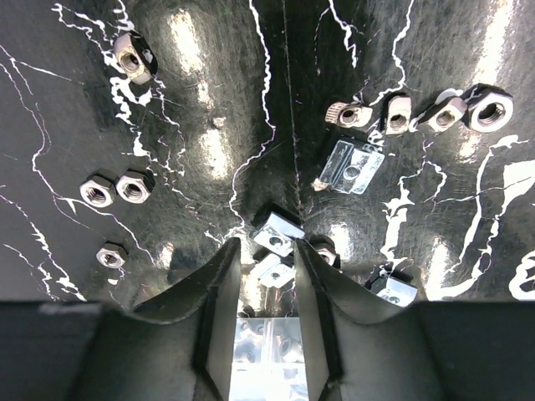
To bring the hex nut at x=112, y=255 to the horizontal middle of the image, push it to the right.
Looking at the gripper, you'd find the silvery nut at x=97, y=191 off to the left in this shot.
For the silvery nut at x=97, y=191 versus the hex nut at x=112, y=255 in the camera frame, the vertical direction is up.
